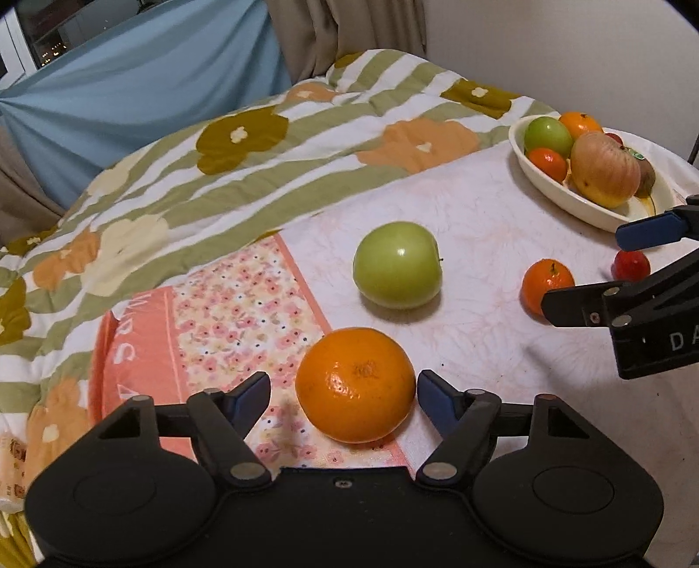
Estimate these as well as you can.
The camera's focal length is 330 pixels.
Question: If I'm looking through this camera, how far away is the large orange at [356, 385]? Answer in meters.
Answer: 0.139 meters

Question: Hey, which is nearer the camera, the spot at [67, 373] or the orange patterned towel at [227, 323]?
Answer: The orange patterned towel at [227, 323]

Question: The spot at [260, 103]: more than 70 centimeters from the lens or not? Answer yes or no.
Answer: Yes

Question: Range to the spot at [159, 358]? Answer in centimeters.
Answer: 22.0 centimeters

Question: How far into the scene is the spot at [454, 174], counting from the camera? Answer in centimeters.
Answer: 28.9 centimeters

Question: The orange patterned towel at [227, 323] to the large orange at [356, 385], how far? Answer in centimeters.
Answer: 13.3 centimeters

